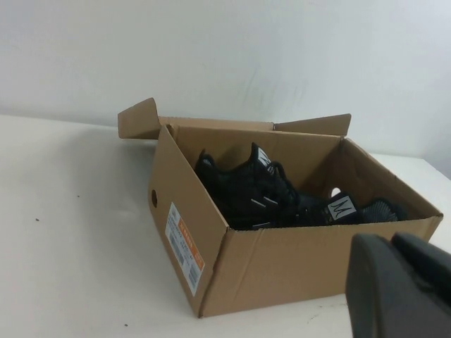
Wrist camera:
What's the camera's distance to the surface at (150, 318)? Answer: It's 17.6 inches away.
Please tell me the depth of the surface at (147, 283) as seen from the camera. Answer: Depth: 19.1 inches.
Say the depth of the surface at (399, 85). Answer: About 36.3 inches.
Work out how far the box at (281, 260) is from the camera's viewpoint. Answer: It's roughly 17.9 inches from the lens.
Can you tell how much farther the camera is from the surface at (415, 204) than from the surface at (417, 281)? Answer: by 19.3 inches
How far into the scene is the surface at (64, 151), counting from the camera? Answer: 26.4 inches, roughly.
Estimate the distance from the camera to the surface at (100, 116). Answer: It's 30.8 inches away.
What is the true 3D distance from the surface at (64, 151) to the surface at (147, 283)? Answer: 11.6 inches
